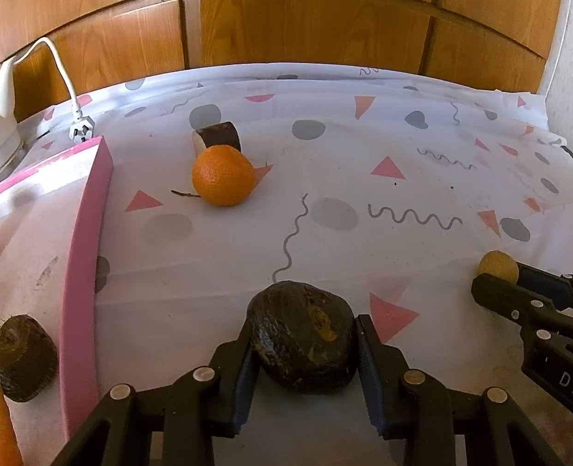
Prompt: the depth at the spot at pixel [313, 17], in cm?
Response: about 32.7 cm

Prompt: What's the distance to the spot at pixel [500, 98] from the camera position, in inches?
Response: about 15.1 in

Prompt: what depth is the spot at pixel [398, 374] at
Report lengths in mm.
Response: about 72 mm

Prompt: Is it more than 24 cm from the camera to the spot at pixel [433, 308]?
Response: no

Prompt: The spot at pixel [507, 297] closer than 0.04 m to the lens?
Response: no

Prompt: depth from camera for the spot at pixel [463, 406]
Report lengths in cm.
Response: about 5.8 cm

